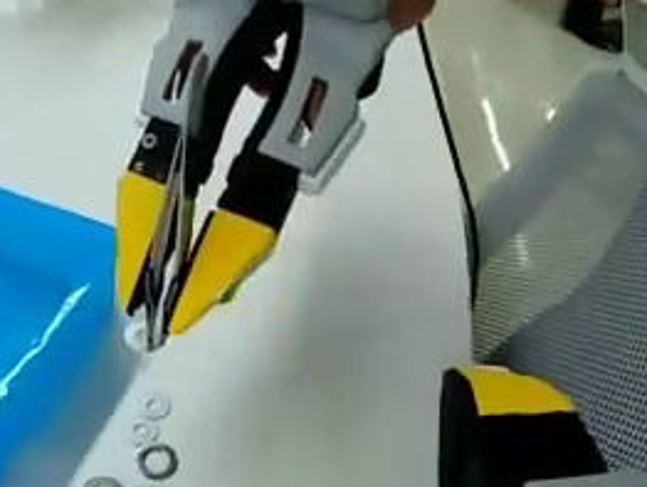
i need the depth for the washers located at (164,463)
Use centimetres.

21.9 centimetres

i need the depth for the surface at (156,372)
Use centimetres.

25.5 centimetres

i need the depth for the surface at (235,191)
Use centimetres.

17.0 centimetres

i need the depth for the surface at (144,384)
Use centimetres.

24.8 centimetres

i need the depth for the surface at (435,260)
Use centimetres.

37.6 centimetres

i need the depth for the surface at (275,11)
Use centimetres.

19.1 centimetres

